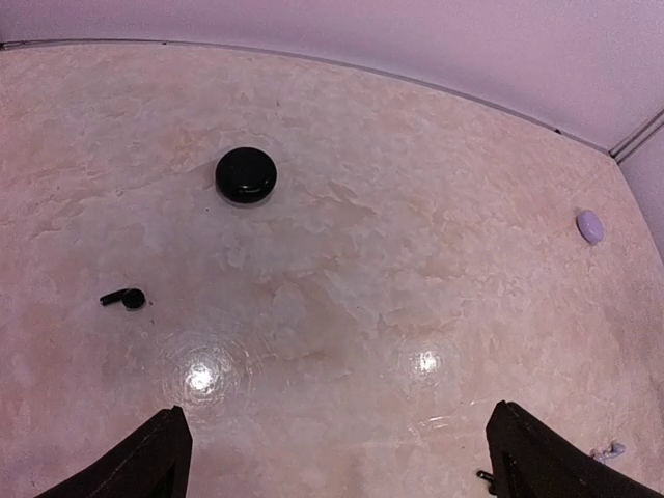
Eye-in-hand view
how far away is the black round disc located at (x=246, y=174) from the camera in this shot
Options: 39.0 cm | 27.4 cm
27.4 cm
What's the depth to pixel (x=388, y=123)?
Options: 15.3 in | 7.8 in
15.3 in
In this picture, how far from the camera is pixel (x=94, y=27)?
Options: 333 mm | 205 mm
333 mm
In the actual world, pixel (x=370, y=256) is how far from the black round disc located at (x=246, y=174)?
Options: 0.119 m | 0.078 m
0.119 m
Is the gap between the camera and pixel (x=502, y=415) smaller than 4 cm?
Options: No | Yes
No
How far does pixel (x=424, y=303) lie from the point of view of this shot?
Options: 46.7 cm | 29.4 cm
29.4 cm
